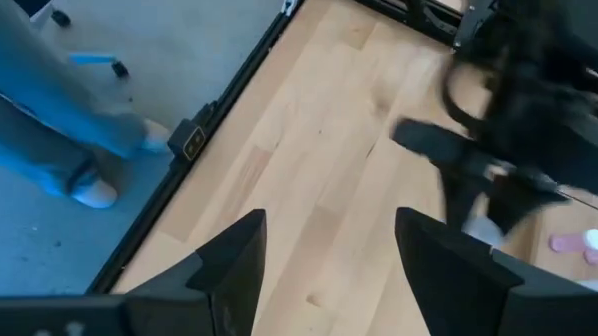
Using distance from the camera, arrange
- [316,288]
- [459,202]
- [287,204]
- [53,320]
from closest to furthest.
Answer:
[53,320]
[459,202]
[316,288]
[287,204]

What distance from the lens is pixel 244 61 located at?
0.574 metres

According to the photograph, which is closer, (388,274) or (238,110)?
(388,274)

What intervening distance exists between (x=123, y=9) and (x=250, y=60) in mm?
1390

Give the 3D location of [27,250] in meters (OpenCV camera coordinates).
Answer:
(-0.999, 0.304, 1.180)

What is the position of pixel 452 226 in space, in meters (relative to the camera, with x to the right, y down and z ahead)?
(0.132, 0.050, 0.276)

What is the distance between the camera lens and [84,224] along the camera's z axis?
1.230 metres

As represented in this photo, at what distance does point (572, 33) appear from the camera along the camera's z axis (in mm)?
168

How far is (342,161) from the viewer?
53.1cm

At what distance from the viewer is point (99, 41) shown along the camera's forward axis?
4.893 feet

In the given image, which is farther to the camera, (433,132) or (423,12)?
(423,12)

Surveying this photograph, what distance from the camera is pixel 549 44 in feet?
0.647

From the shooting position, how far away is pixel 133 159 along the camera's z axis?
4.368ft

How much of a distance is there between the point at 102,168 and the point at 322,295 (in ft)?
3.944

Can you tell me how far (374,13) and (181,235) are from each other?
551 millimetres

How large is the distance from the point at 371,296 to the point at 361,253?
0.061m

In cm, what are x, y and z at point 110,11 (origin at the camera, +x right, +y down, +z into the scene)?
(-91.6, -76.1, 155.4)

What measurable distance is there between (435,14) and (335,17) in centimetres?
20.8

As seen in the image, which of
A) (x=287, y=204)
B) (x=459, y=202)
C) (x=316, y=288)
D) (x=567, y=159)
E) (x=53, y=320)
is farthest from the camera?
(x=287, y=204)

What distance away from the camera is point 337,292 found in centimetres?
46.1

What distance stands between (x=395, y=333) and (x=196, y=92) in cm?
131.0

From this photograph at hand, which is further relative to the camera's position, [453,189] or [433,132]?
[453,189]

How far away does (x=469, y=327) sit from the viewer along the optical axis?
6.9 cm
